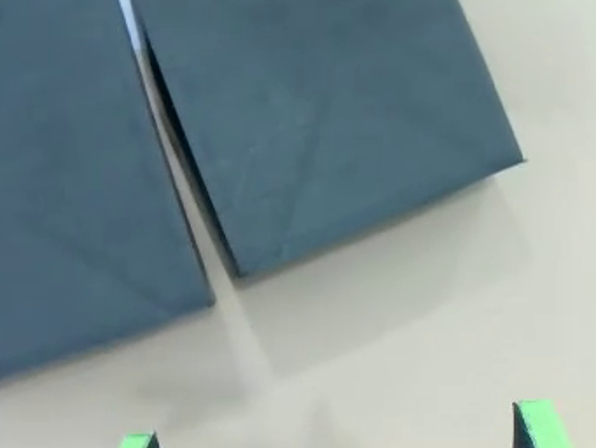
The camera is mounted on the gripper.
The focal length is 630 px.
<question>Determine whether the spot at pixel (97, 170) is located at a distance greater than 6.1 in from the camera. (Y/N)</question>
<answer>Y</answer>
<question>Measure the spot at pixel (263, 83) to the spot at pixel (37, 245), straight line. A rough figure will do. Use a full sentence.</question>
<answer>The spot at pixel (263, 83) and the spot at pixel (37, 245) sit about 7 in from each other.</answer>
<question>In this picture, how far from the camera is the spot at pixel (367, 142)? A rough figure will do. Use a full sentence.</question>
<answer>The distance from the camera to the spot at pixel (367, 142) is 16 in.</answer>
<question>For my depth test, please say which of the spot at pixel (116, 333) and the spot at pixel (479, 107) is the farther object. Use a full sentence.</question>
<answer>Looking at the spot at pixel (116, 333) and the spot at pixel (479, 107), the one further back is the spot at pixel (479, 107).</answer>
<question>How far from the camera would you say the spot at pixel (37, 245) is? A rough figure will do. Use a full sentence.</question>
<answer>The estimated depth of the spot at pixel (37, 245) from the camera is 14 in.</answer>
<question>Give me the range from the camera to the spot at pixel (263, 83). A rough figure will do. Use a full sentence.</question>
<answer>From where the picture was taken, the spot at pixel (263, 83) is about 16 in away.</answer>
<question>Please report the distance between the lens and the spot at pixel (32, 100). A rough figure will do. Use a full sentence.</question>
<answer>The spot at pixel (32, 100) sits 15 in from the camera.</answer>
